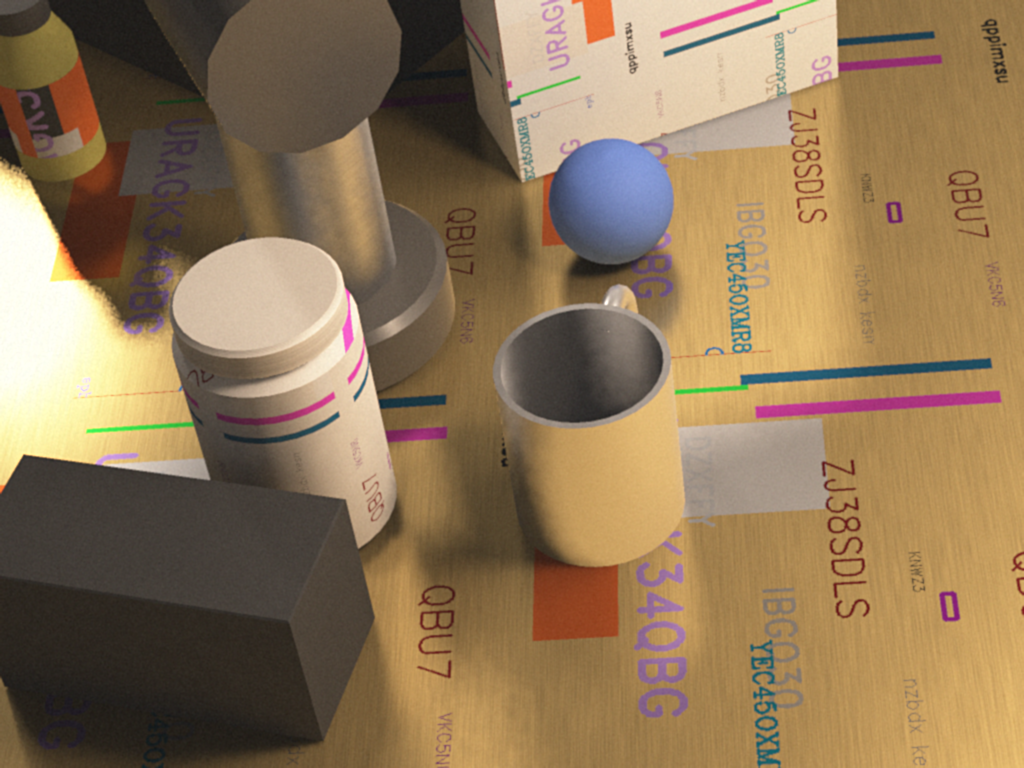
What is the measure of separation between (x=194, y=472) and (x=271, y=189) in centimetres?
13.0

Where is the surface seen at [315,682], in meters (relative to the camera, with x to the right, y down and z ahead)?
(-0.074, 0.112, 0.884)

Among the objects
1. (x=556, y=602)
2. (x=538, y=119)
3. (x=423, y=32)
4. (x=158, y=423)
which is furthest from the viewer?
(x=423, y=32)

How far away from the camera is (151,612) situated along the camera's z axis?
2.858 feet

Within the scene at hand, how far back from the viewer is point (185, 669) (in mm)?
892

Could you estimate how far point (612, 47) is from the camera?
3.584 ft

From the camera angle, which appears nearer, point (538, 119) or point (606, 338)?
point (606, 338)

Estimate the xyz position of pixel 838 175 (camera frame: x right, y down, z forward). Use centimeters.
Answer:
(15.3, -9.8, 110.2)

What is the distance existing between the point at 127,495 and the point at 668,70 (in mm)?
359

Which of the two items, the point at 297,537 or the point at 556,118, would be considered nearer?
the point at 297,537

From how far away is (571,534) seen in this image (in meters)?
0.936

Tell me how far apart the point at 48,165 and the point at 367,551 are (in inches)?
12.33

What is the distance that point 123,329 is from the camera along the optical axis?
3.558 feet

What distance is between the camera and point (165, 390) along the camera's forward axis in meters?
1.052

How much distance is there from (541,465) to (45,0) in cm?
37.8

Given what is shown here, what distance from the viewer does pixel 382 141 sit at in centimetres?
116.2

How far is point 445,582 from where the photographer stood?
0.951 m
